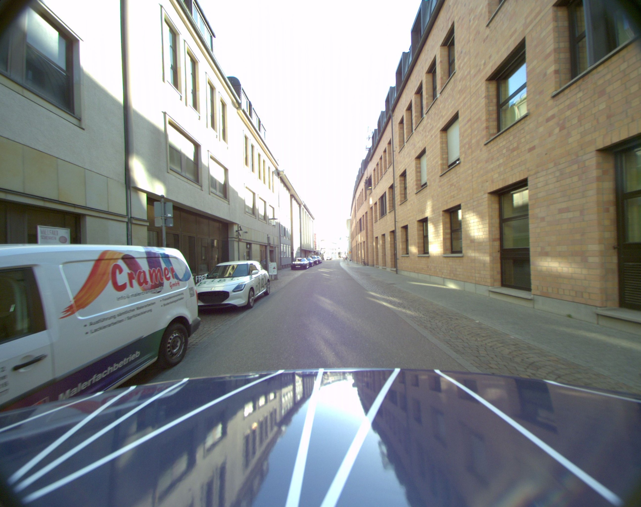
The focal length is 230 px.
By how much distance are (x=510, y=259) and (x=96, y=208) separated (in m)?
12.1

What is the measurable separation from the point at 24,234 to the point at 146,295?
13.6ft

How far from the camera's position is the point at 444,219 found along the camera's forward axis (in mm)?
10431

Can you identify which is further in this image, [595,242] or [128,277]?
[595,242]

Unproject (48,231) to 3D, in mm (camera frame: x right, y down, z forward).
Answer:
(-6057, -546, 4990)

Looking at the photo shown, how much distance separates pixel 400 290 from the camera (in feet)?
35.4

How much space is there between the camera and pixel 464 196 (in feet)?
28.8

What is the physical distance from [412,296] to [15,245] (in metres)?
10.9

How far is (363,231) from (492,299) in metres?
26.0

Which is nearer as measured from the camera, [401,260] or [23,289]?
[23,289]

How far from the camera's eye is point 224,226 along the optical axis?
14538 mm

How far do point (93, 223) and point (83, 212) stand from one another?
0.34 metres

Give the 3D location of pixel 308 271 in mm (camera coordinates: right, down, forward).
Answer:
(-1390, 1615, 23583)

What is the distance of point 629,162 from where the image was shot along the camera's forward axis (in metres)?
4.42

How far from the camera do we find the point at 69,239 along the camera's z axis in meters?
5.47

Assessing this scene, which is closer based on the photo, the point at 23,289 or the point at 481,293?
the point at 23,289

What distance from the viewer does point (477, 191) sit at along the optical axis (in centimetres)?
798

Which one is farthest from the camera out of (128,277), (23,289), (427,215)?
(427,215)

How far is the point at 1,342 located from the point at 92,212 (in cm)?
580

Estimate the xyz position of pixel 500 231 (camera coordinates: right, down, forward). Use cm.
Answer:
(587, -80, 741)

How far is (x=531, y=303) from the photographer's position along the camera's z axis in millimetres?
5927

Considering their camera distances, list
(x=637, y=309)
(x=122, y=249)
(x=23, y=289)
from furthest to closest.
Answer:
(x=122, y=249) > (x=637, y=309) > (x=23, y=289)

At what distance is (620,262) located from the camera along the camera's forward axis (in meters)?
4.43
